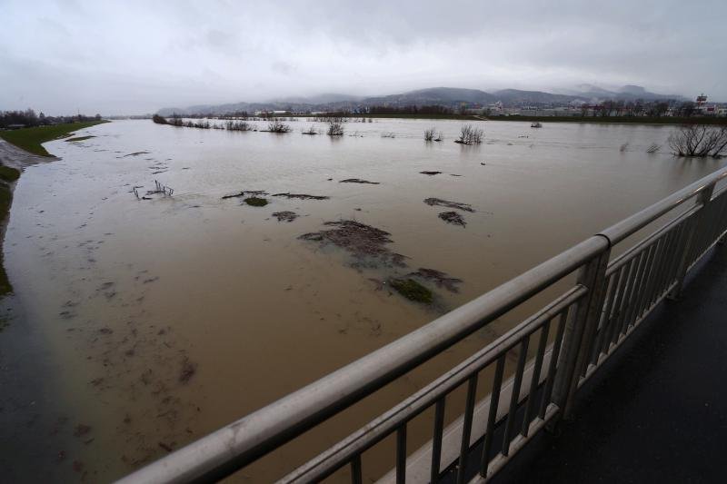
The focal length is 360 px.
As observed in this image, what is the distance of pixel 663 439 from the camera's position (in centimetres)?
213

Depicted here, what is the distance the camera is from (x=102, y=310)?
18.7 feet

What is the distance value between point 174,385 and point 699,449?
4.61 meters

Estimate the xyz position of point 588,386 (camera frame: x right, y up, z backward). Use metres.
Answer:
(1.57, -1.01, -2.53)

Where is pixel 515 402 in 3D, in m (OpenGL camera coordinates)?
(0.74, -0.78, -1.75)

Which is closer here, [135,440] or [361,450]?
[361,450]

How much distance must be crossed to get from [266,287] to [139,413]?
2.71 m

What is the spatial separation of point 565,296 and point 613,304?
952 millimetres

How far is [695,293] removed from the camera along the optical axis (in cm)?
360

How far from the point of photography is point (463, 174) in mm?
16516

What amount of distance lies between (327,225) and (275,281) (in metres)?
3.17

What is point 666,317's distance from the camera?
10.6 ft

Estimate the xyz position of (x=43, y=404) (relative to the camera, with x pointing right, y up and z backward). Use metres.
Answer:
(-3.50, -1.78, -3.96)

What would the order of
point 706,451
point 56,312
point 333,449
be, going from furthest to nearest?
1. point 56,312
2. point 706,451
3. point 333,449

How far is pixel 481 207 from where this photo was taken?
36.1 feet

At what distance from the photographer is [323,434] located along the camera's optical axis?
11.3 ft

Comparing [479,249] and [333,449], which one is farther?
[479,249]

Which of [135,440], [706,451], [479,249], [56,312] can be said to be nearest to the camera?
[706,451]

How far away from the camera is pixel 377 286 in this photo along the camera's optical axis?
20.0 ft

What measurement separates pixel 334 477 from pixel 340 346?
1.80m

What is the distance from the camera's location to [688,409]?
2328 millimetres

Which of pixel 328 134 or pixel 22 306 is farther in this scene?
pixel 328 134

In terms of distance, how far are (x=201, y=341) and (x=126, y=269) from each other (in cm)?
347
